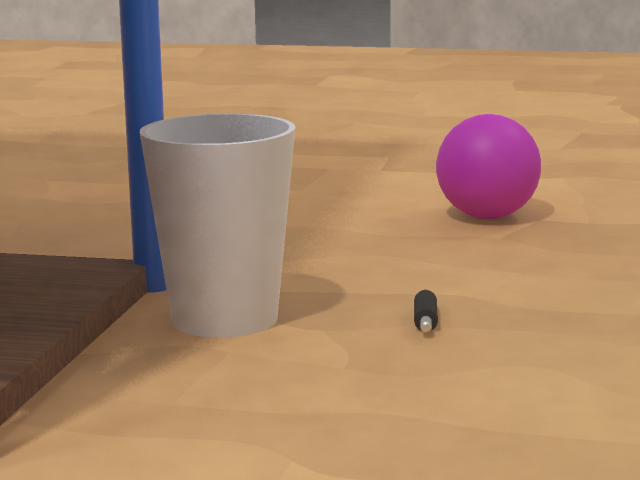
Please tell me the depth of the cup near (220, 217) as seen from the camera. 72.0 cm.
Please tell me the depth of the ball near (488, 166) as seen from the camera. 91.4 cm.
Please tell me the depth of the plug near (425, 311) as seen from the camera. 74.4 cm.
